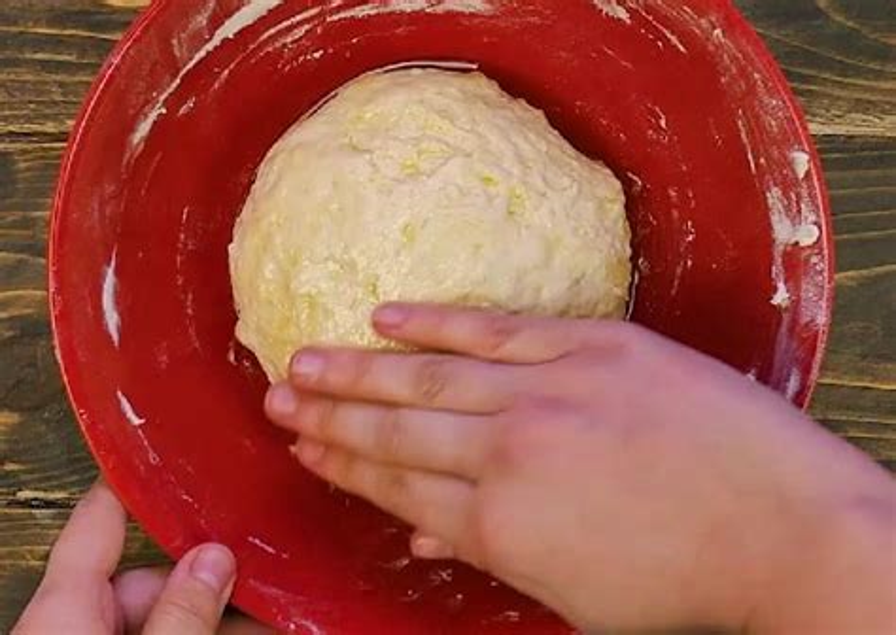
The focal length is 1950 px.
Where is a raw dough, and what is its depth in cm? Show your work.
Location: (424, 216)
Edge pixels: (235, 239), (620, 189)
Size in the image = sqrt((620 - 235)^2 + (239 - 189)^2) = 388 px
Actual size: about 15.5 cm
Distance from the camera = focal length * actual size / size in the image = 1950 * 15.5 / 388 = 77.9 cm
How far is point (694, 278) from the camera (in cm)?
80.5
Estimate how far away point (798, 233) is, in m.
0.764
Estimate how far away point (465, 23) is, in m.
0.800
